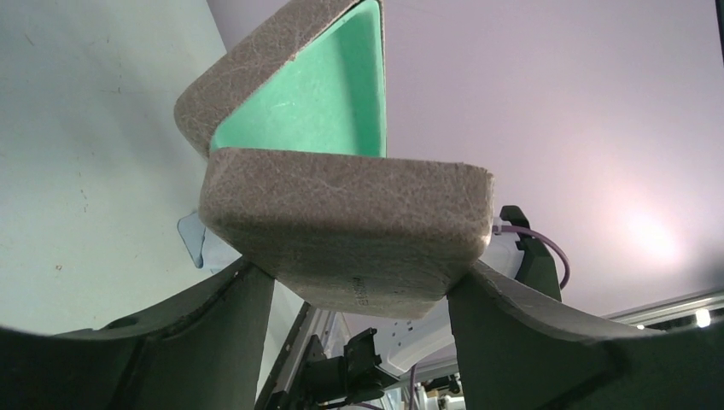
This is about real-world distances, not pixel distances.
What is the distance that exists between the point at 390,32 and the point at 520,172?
40.8 cm

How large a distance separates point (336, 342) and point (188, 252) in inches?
18.73

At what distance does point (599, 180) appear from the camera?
795 millimetres

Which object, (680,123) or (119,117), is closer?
(119,117)

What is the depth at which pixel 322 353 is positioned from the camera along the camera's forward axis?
677 mm

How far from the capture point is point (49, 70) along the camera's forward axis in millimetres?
318

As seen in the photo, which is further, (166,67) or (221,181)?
(166,67)

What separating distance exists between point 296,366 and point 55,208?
40.1 cm

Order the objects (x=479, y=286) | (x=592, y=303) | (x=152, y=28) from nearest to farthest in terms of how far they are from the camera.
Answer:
(x=479, y=286) → (x=152, y=28) → (x=592, y=303)

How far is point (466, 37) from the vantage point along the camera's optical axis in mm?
741

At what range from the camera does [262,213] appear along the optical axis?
0.248 ft

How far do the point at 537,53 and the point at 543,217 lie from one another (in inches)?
13.76

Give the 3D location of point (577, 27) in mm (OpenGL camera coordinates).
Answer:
(425, 355, -723)

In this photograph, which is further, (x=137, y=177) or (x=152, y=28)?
(x=152, y=28)

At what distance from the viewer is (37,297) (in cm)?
25.0

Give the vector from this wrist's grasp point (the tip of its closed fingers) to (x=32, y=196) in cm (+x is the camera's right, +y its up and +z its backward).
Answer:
(-24.3, 2.5, -11.9)

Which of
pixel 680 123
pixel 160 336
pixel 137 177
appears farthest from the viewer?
pixel 680 123

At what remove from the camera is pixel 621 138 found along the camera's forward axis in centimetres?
77.0

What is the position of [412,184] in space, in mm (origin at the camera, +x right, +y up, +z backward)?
(10, 5, -75)

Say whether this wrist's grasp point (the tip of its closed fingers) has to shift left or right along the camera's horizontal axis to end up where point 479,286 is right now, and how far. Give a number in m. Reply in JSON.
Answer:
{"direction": "right", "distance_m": 0.033}

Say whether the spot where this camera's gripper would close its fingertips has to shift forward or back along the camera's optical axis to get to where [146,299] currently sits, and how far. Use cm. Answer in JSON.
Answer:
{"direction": "forward", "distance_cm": 19.0}

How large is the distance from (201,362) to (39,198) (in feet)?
0.948

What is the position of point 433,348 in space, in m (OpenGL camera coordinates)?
(0.097, -0.199, -0.512)

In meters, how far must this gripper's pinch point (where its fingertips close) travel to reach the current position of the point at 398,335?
0.421

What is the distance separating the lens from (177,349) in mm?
67

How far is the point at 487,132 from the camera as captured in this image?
0.784 meters

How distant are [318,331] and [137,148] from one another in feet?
1.553
